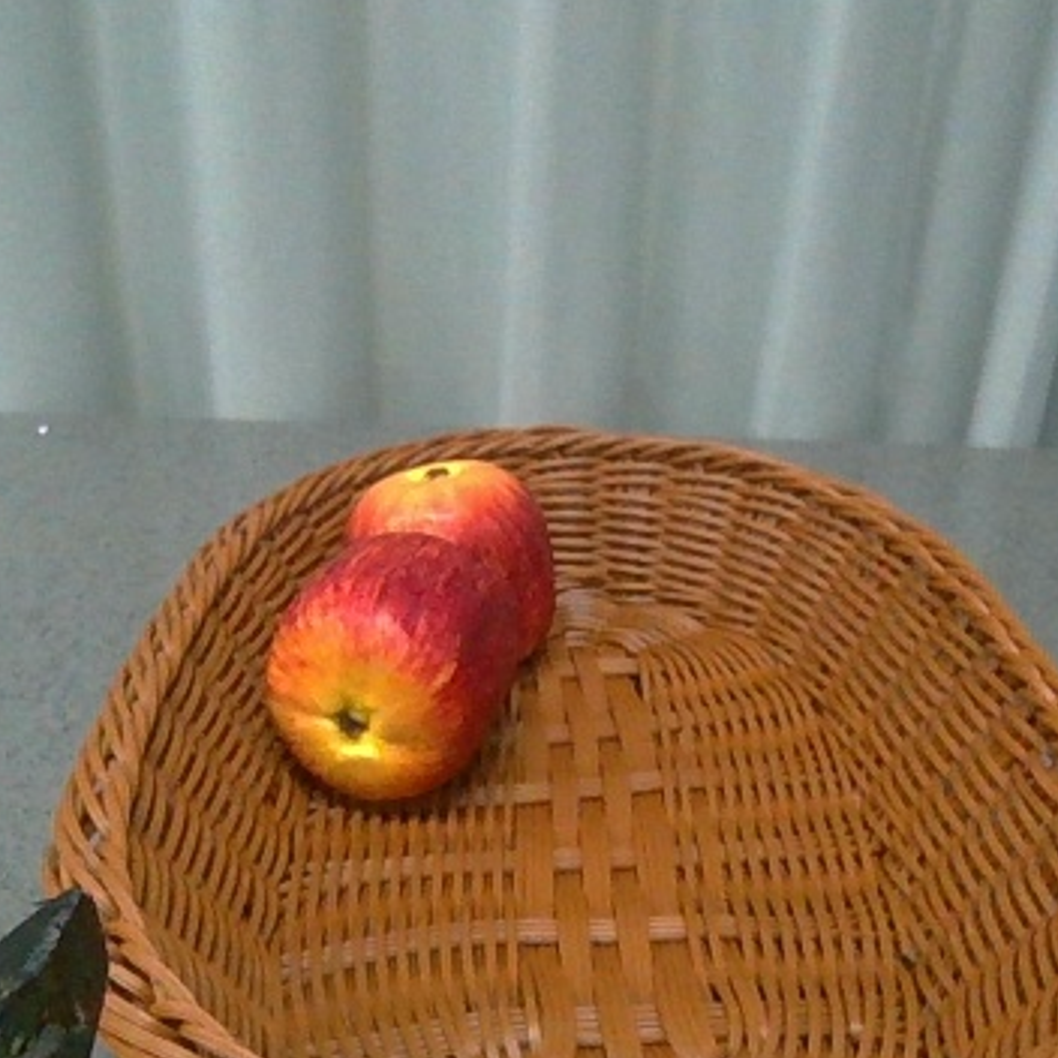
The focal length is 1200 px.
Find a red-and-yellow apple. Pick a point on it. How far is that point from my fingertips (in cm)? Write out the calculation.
Where the fingertips would meet: pixel (585, 911), depth: about 10.2 cm
Red-and-yellow apple: pixel (470, 503), depth: about 36.6 cm
Forward = object depth - fingertip depth = 36.6 - 10.2 = 26.4 cm
Right of the fingertips: about -1.2 cm
Down from the fingertips: about -6.8 cm
Distance = sqrt(forward^2 + right^2 + down^2) = sqrt(26.4^2 + (-1.2)^2 + (-6.8)^2) = 27.3 cm
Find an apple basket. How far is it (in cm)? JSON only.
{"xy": [650, 1029], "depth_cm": 27.0}
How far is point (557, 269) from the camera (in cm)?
62.8
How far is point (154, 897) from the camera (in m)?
0.25
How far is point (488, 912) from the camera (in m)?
0.30
